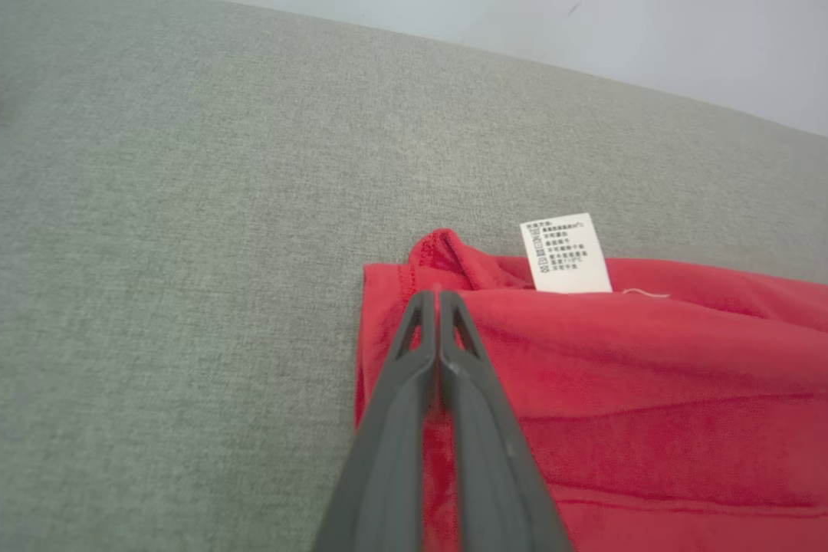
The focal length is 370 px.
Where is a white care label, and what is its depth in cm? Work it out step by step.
Position in the image: (562, 244)
Opposite edges: (555, 217), (574, 292)
Span in pixels = √((574 − 555)² + (292 − 217)²) = 77 px
Actual span ≈ 3.0 cm
Distance = focal length × actual span ÷ span in pixels = 370 × 3.0 ÷ 77 = 14.4 cm
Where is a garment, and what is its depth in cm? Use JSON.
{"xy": [712, 399], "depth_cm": 13.9}
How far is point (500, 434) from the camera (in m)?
0.064
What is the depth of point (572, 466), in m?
0.124
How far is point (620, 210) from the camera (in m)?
0.198
